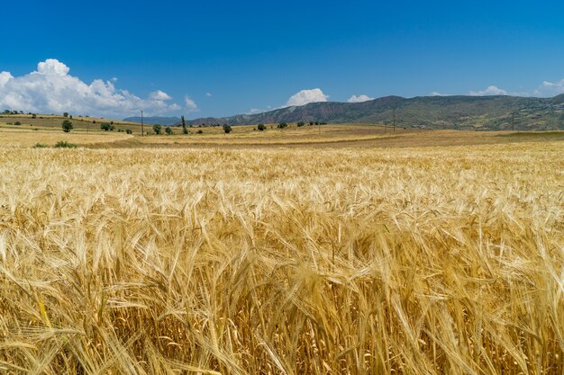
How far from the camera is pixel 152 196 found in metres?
3.62

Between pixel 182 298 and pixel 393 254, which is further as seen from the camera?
pixel 393 254

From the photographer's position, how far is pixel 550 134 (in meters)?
71.9

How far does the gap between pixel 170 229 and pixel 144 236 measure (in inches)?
7.4

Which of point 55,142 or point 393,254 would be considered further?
point 55,142

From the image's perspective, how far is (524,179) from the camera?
7.50m

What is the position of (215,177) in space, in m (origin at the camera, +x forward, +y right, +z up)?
(7.75, -1.67, 0.25)

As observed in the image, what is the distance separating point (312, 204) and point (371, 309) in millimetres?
1850

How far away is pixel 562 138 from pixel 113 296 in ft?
256

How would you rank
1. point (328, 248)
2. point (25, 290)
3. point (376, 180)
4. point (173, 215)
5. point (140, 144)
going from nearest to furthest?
point (25, 290)
point (328, 248)
point (173, 215)
point (376, 180)
point (140, 144)

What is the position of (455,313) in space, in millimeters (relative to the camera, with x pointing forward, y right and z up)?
(1092, 615, -448)

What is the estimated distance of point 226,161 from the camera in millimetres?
14039

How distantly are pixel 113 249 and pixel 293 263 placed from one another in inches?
32.9

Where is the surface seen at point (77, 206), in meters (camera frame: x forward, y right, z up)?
(3.01, -2.01, -0.19)

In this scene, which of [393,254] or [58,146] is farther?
[58,146]

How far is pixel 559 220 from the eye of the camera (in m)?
2.37

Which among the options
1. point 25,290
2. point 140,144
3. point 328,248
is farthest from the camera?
point 140,144

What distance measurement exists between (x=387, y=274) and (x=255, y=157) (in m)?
15.6

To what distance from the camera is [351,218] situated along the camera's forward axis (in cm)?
218

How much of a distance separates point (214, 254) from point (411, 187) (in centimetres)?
409

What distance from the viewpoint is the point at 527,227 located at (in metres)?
1.80

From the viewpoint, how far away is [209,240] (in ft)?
5.13

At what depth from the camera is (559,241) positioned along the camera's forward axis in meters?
1.80
